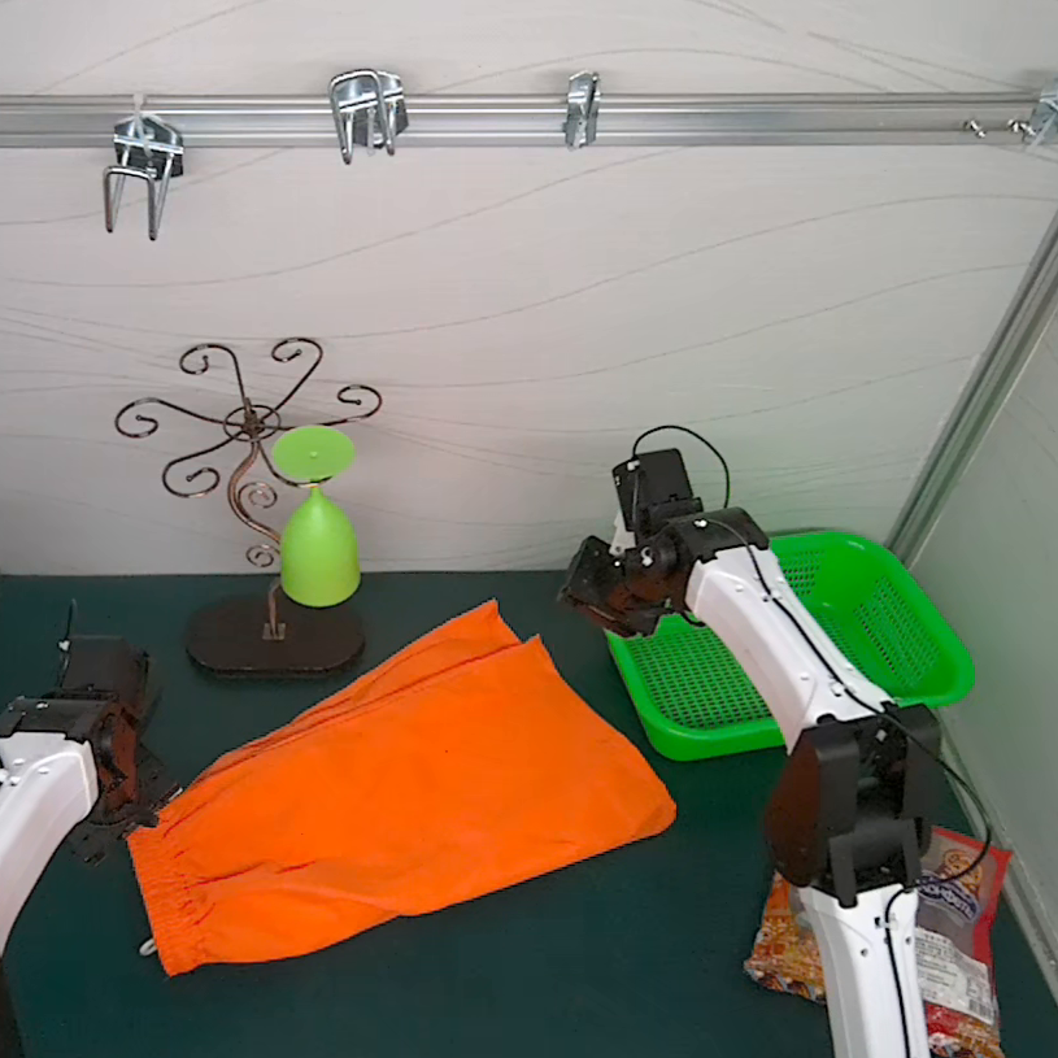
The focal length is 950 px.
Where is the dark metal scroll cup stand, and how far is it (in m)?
(275, 635), 1.150 m
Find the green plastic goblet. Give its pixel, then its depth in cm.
(321, 565), 94.0 cm
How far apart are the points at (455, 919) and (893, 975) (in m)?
0.396
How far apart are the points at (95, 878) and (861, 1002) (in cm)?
60.4
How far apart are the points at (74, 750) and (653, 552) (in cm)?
47.2
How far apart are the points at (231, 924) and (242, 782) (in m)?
0.148
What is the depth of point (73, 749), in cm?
60.9
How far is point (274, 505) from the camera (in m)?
0.999
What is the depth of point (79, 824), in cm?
62.7
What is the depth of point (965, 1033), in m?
0.833
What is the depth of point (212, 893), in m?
0.901
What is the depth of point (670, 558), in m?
0.768
